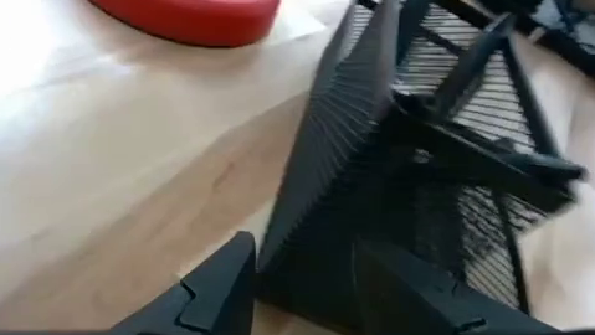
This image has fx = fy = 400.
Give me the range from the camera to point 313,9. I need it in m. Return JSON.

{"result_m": 0.364}

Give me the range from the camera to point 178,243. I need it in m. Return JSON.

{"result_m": 0.164}

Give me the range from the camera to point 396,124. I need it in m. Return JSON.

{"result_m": 0.101}

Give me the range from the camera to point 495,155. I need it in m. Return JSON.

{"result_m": 0.105}

